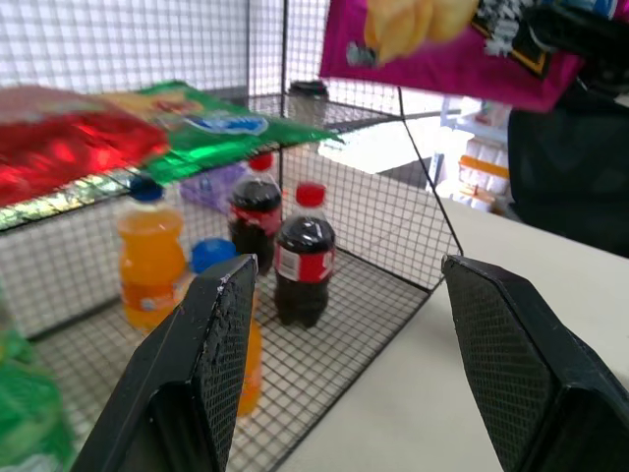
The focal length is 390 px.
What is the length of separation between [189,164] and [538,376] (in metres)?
0.170

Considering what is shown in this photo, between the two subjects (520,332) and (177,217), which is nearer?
(520,332)

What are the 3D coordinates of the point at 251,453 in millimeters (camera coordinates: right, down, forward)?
(-49, 166, 296)

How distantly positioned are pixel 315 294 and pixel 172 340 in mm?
326

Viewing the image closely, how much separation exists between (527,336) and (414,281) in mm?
445

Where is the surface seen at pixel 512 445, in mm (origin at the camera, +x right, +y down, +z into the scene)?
(35, 37, 69)

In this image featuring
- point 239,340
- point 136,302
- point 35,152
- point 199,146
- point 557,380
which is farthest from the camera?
point 136,302

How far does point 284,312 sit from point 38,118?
28.9 centimetres

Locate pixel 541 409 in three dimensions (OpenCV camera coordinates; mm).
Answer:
(36, 27, 61)

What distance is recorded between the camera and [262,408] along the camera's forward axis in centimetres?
33.2

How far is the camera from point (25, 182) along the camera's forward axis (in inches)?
5.58

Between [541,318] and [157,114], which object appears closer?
[541,318]

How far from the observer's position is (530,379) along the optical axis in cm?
6.4

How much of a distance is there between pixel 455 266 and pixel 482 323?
21 millimetres

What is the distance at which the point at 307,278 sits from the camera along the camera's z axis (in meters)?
0.370

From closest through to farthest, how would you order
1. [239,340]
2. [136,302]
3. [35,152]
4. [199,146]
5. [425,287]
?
[239,340], [35,152], [199,146], [136,302], [425,287]

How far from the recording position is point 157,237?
30.4 centimetres

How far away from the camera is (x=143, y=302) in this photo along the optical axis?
1.046ft

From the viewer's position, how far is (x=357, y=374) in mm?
373

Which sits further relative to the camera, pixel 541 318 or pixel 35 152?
pixel 35 152

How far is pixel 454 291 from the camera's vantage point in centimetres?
9.9

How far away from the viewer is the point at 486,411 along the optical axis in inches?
3.08

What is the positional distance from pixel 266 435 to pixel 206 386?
0.283 m
